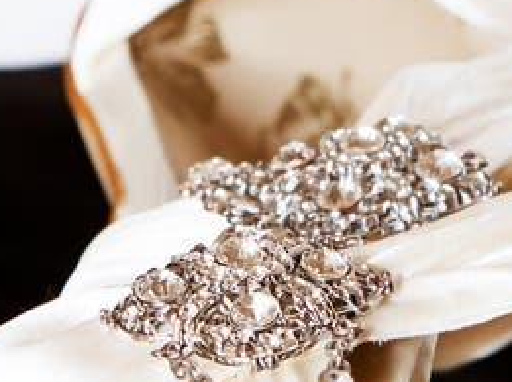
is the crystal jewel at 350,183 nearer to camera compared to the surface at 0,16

yes

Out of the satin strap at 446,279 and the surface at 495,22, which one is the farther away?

the surface at 495,22

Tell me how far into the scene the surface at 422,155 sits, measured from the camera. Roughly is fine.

31 centimeters

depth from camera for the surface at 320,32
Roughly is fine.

35 centimeters

